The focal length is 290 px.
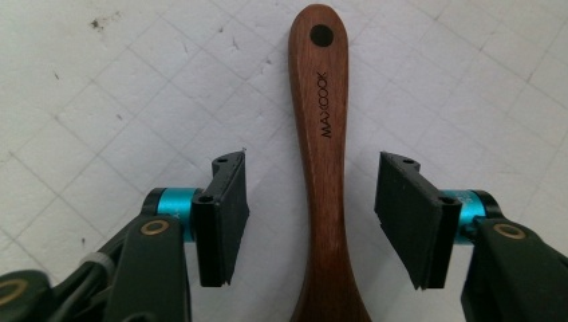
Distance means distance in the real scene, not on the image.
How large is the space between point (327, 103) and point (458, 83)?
0.064m

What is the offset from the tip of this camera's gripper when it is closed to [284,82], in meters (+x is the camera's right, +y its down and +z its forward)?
(-0.009, -0.040, 0.008)

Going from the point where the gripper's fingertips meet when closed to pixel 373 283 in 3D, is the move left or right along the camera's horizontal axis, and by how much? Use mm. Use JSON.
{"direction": "right", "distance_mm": 23}

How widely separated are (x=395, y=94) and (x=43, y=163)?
142 mm

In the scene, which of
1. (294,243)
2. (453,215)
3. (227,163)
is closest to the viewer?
(453,215)

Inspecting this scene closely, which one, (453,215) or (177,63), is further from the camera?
(177,63)

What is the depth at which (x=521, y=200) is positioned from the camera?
0.377 ft

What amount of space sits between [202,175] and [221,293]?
43 mm

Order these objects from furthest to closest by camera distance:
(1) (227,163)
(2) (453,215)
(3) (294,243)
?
(3) (294,243), (1) (227,163), (2) (453,215)

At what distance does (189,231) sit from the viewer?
0.070m

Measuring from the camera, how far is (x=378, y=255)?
10.7cm

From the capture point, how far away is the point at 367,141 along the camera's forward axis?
11.7cm

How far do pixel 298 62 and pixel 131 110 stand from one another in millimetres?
68

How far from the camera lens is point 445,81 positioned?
12.5cm

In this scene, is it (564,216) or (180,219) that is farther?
(564,216)

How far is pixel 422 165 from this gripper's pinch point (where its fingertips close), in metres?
0.046

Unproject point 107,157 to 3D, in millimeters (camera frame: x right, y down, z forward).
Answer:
(-67, -1, 110)

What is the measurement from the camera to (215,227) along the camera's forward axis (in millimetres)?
64

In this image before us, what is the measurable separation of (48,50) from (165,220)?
10.7 cm

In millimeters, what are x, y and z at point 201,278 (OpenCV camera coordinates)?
(-19, 27, 67)

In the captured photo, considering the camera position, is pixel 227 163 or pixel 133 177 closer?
pixel 227 163

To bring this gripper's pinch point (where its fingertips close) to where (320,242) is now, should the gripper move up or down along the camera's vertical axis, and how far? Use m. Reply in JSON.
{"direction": "down", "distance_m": 0.019}

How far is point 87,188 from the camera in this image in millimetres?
107

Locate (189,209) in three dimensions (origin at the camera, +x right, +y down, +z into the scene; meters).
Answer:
(-0.023, 0.012, 0.070)

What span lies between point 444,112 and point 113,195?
13.6cm

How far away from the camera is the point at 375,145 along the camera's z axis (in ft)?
0.384

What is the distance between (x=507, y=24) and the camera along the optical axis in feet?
0.439
